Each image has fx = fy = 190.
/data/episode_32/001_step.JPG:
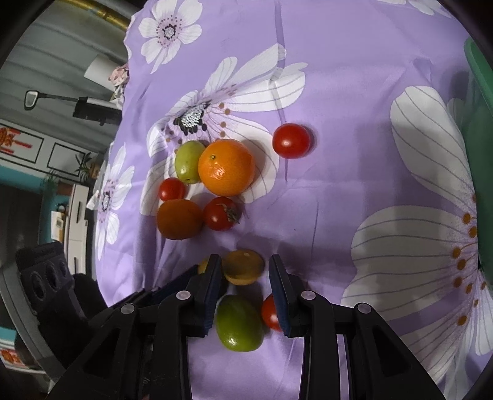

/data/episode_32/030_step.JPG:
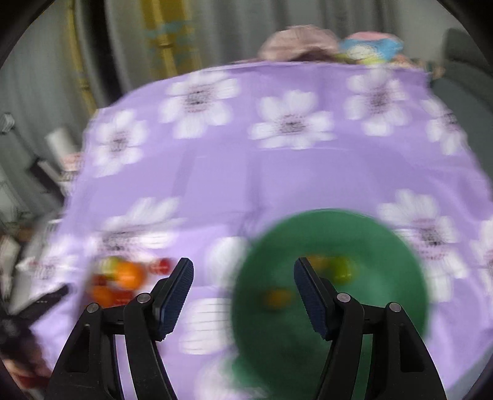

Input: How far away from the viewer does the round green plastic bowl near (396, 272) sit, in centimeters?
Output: 16.3
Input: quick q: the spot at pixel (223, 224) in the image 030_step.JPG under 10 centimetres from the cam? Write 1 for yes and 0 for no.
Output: 0
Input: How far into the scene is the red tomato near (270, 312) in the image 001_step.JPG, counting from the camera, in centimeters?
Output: 10.6
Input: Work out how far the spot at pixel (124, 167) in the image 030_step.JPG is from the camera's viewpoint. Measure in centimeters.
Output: 52.1
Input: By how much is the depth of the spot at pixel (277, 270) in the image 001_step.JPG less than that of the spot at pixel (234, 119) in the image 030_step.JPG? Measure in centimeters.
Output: 41.0
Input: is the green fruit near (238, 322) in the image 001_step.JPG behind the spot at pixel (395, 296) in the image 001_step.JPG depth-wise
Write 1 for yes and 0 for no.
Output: 1
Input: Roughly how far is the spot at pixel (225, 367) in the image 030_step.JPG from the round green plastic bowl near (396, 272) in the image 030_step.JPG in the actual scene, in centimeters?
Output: 22.5
